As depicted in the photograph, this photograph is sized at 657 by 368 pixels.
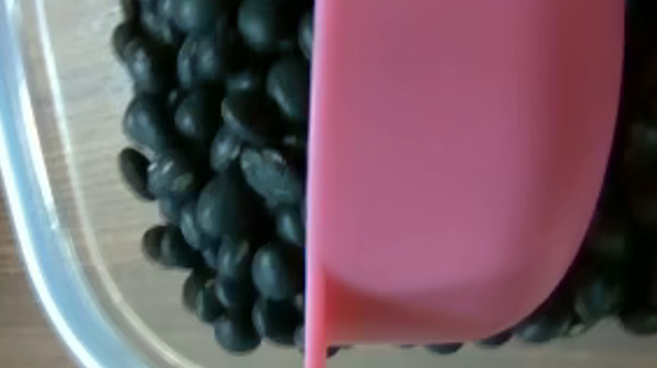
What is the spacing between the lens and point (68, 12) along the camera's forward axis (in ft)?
0.466

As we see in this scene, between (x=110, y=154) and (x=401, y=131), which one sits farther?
(x=110, y=154)

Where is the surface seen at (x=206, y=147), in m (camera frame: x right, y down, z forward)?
(-0.021, -0.006, 0.130)

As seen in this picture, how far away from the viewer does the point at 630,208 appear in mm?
113

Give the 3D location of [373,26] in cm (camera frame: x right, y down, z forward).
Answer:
(0.5, -1.8, 8.8)

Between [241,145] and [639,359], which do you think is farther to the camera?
[639,359]

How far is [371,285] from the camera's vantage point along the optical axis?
3.62 inches

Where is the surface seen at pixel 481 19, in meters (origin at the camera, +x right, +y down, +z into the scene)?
(0.017, -0.019, 0.090)

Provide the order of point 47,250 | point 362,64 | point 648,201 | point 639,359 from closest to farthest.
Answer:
1. point 362,64
2. point 648,201
3. point 47,250
4. point 639,359

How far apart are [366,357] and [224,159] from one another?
0.085m

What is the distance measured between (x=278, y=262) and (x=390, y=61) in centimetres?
4.4

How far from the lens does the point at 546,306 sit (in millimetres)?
116

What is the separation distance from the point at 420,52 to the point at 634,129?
4.0cm

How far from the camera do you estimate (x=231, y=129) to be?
0.397ft

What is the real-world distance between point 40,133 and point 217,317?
0.152 ft

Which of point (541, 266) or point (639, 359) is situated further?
point (639, 359)

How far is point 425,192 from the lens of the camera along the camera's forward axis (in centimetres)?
9.1

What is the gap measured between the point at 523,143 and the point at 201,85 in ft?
0.188

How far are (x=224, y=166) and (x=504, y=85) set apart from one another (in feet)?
0.170

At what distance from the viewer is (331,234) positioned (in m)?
0.090

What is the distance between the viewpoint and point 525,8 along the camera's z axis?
0.296ft

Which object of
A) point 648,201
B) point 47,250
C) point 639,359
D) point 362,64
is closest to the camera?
point 362,64

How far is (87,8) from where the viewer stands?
0.145m
